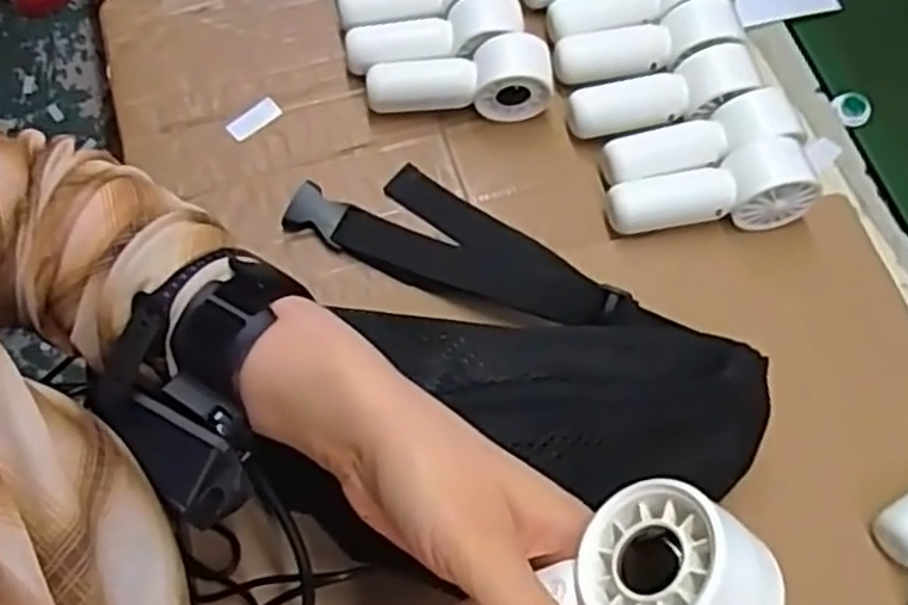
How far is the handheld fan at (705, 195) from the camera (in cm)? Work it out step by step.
Opposite edges: (610, 228), (825, 161)
Physical size ≈ 13.0 cm
Size in the image = sqrt((825 - 610)^2 + (228 - 161)^2) = 225 px
Focal length ≈ 820 px
Distance = focal length * physical size / size in the image = 820 * 13.0 / 225 = 47.4 cm
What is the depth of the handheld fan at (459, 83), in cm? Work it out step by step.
Opposite edges: (365, 77), (554, 77)
Physical size ≈ 11.7 cm
Size in the image = 554 - 365 = 189 px
Distance = focal length * physical size / size in the image = 820 * 11.7 / 189 = 50.8 cm
